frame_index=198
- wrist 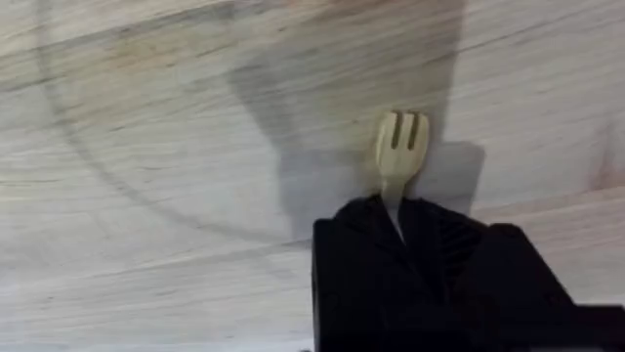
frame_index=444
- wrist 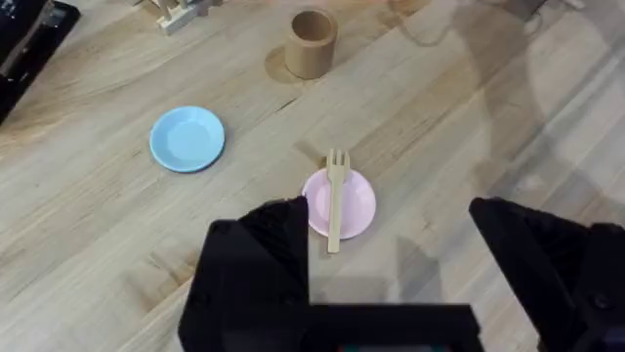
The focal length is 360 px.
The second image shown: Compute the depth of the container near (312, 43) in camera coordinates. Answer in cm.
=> 38.6
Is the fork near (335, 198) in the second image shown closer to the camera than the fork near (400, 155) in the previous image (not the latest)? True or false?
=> false
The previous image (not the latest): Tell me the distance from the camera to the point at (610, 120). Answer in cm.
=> 18.3
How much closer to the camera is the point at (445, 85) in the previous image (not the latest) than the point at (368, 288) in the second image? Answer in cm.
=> 18.0
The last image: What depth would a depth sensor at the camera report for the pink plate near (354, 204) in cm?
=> 37.9
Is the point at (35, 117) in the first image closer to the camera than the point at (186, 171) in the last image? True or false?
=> true
